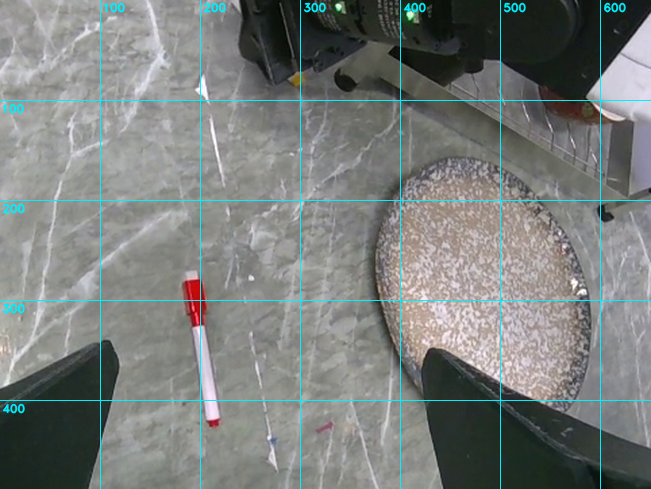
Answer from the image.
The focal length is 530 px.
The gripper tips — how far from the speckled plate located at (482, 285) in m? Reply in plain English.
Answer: 0.416 metres from the fingertips.
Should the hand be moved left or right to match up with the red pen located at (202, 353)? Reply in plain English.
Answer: Easy: left.
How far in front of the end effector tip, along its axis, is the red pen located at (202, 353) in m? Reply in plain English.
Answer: That'd be 0.126 metres.
